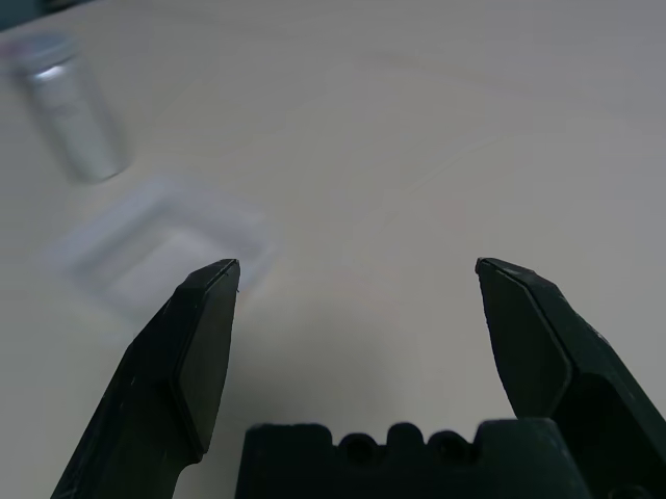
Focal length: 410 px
[request] Range to pixel <177, 147>? Round it.
[reply] 0.42 m
[request] Is pixel <388, 164> or is pixel <368, 340> the farther one from the camera?
[reply] pixel <388, 164>
[request] Which is the more faraway one, pixel <242, 23> or pixel <255, 145>?
[reply] pixel <242, 23>
[request] How far from the camera would you say pixel <594, 403> is? Round it.
[reply] 0.08 m
